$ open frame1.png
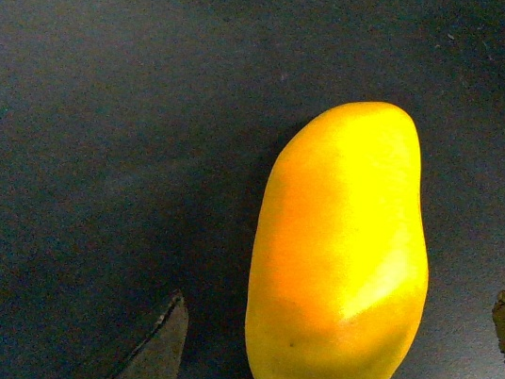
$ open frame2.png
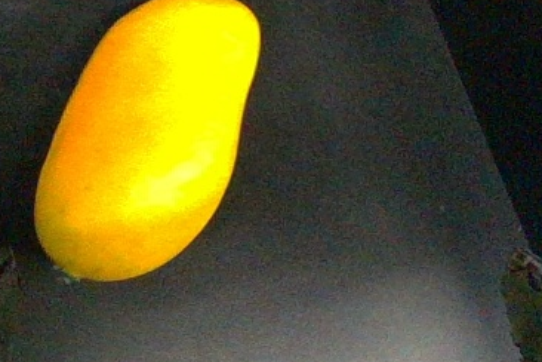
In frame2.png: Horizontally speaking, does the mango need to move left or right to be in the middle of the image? Right
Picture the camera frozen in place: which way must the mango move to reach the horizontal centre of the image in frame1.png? Left
